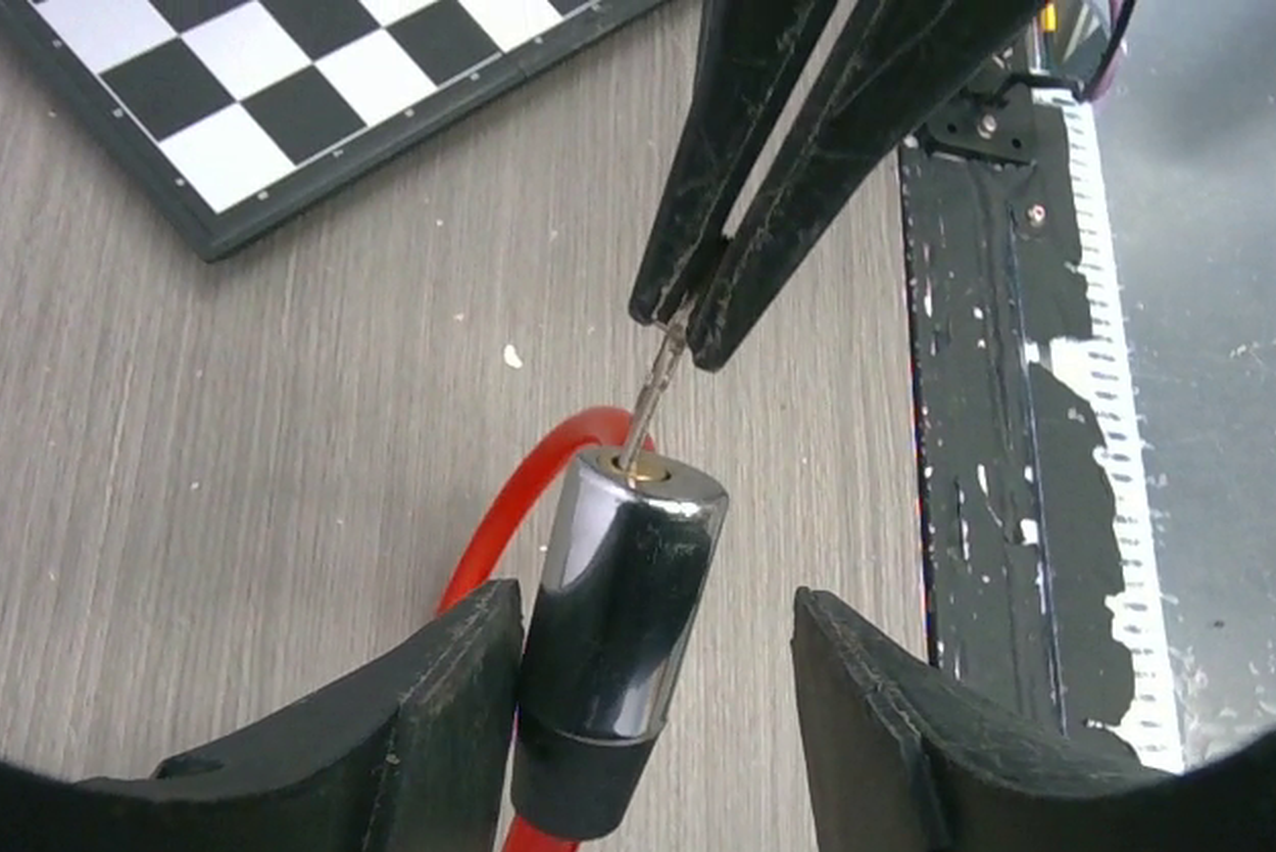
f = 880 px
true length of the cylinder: 60 mm
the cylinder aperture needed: 22 mm
